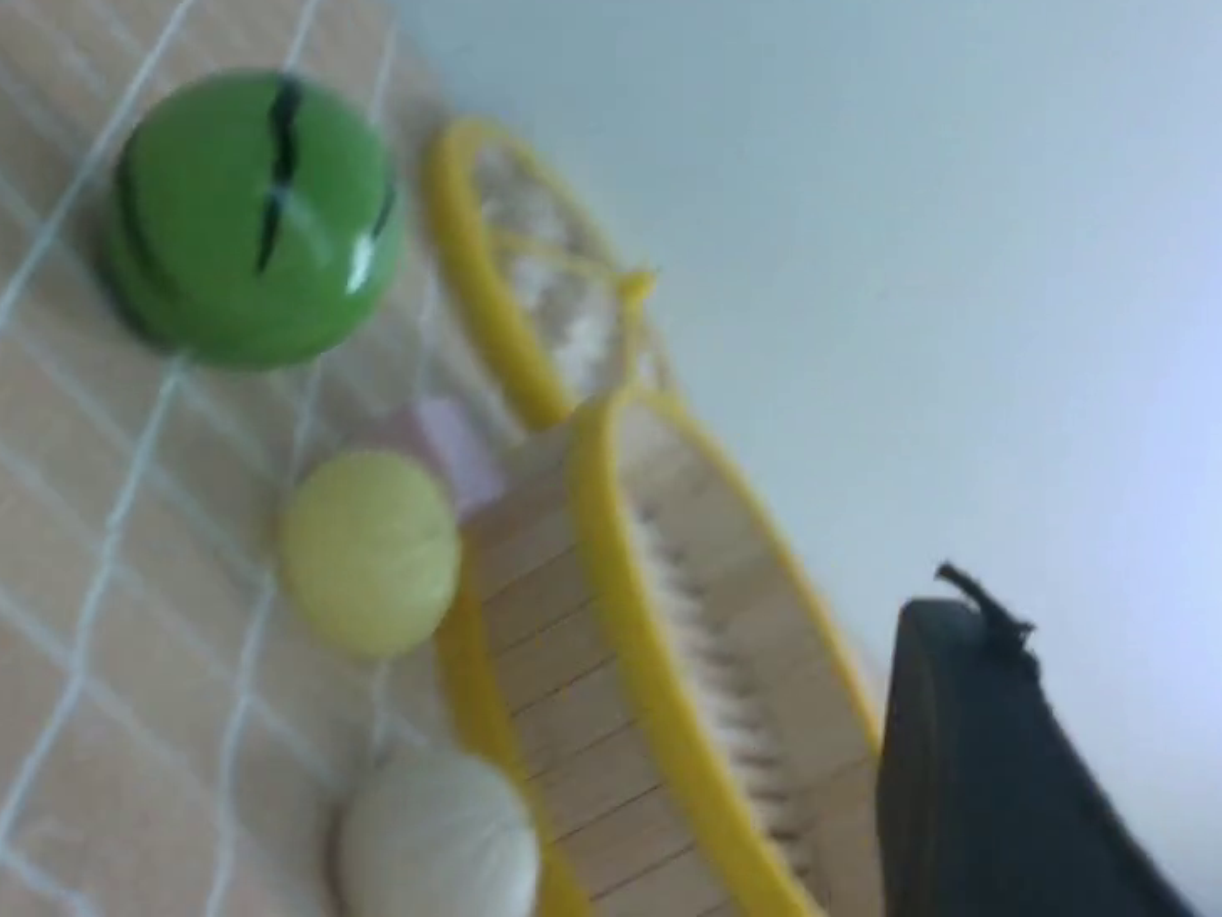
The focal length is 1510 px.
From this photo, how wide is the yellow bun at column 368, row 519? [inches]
1.8 in
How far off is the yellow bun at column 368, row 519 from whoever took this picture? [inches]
15.2 in
